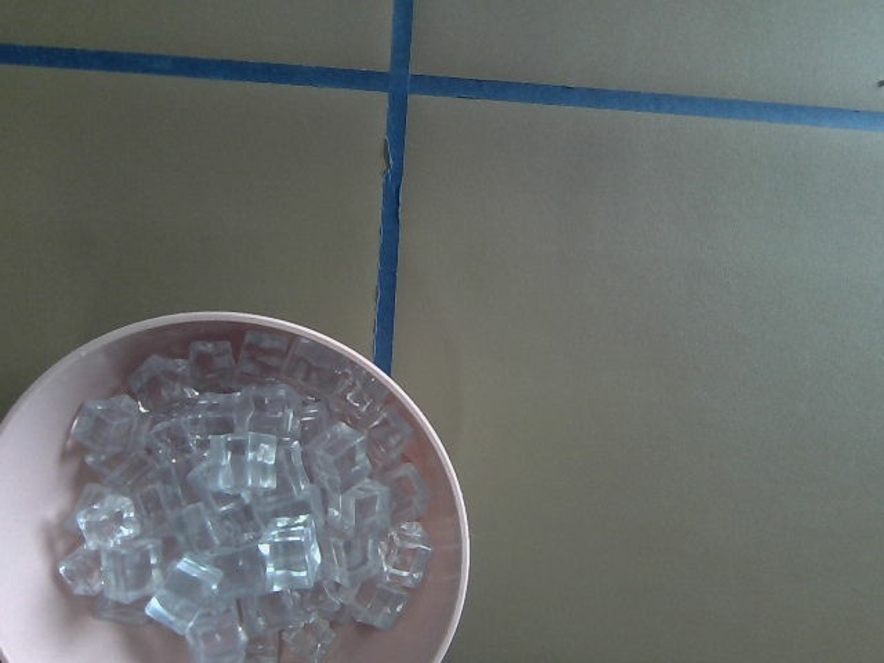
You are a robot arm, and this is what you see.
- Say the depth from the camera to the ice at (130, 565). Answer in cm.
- 29.5cm
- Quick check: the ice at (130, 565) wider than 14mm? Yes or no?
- Yes
